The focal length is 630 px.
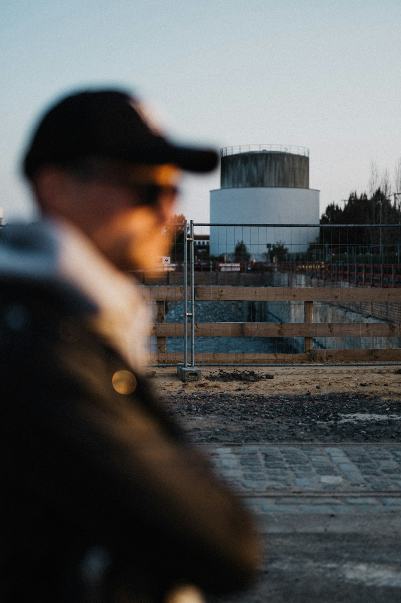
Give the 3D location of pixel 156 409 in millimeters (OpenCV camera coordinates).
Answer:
(-66, 165, 958)

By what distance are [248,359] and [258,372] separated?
0.90ft

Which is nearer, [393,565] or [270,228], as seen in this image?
[393,565]

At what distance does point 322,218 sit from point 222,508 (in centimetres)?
7876

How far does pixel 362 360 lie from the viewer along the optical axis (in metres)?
11.1

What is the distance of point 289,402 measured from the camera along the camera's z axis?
27.2 feet

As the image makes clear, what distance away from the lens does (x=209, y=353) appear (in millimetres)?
10672

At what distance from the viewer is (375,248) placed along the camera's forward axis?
22.9 meters

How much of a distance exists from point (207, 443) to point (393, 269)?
983 cm

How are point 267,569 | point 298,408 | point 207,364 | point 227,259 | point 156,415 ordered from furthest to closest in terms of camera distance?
point 227,259 → point 207,364 → point 298,408 → point 267,569 → point 156,415

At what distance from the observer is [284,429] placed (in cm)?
690

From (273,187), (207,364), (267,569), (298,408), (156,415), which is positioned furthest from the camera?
(273,187)

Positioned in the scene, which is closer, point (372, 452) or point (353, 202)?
point (372, 452)

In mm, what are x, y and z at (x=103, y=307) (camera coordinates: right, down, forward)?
(-134, 9, 870)

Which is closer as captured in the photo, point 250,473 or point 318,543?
point 318,543

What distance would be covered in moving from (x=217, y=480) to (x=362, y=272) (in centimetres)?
1811

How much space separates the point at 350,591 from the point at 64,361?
3188 mm

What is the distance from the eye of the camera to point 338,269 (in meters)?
16.7

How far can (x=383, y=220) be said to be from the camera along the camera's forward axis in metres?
44.2

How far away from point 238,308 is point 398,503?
27.1 ft

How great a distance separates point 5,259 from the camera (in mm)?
862

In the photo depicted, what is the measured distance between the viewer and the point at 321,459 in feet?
18.7

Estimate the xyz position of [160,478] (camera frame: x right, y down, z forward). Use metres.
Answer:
(-0.05, 0.24, 0.85)
